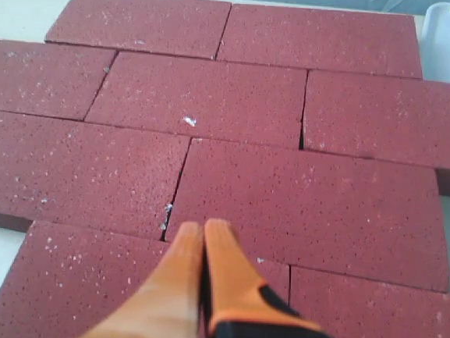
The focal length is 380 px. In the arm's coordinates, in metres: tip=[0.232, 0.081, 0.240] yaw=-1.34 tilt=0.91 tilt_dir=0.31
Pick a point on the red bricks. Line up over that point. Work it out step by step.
Red bricks: at (232, 101)
Going straight down, the gripper lands at: (229, 331)
Gap right in the picture: about 0.008 m
Gap up in the picture: about 0.236 m
Picture right, in the arm's axes = (cos(yaw), sin(yaw)) = (cos(-1.34), sin(-1.34)) = (0.229, -0.973)
Picture up, in the arm's axes = (-sin(yaw), cos(yaw)) = (0.973, 0.229)
Move = gap right * picture right + gap up * picture up = 0.008 * (0.229, -0.973) + 0.236 * (0.973, 0.229) = (0.231, 0.046) m
Goal = tip + move = (0.232, 0.081) + (0.231, 0.046) = (0.463, 0.127) m
Length of the move = sqrt(0.231^2 + 0.046^2) = 0.236 m
Already lined up (within 0.02 m)? 0.236 >= 0.02, so no
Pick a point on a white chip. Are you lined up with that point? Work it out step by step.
White chip: at (189, 121)
Going straight down, the gripper lands at: (229, 331)
Gap right in the picture: about -0.040 m
Gap up in the picture: about 0.211 m
Picture right, in the arm's axes = (cos(yaw), sin(yaw)) = (cos(-1.34), sin(-1.34)) = (0.229, -0.973)
Picture up, in the arm's axes = (-sin(yaw), cos(yaw)) = (0.973, 0.229)
Move = gap right * picture right + gap up * picture up = -0.040 * (0.229, -0.973) + 0.211 * (0.973, 0.229) = (0.196, 0.087) m
Goal = tip + move = (0.232, 0.081) + (0.196, 0.087) = (0.428, 0.168) m
Length of the move = sqrt(0.196^2 + 0.087^2) = 0.214 m
Lined up (within 0.02 m)? 0.214 >= 0.02, so no
